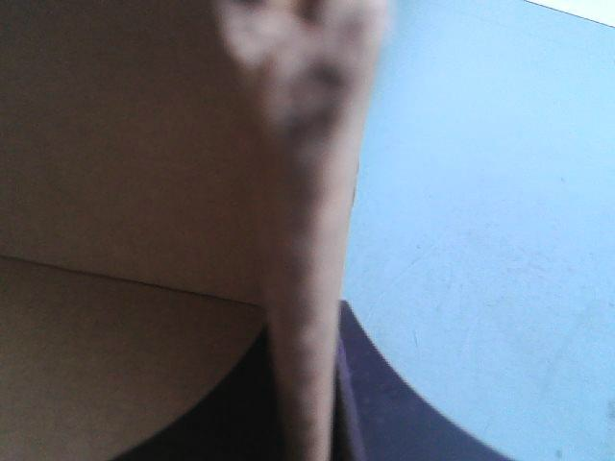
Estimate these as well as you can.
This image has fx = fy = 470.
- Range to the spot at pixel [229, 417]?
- approx. 7cm
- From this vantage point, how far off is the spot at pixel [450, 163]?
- approx. 32cm
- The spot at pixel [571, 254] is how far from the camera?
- approx. 28cm
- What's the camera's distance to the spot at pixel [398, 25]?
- approx. 41cm
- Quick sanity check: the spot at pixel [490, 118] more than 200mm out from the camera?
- yes
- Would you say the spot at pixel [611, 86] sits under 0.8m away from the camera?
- yes
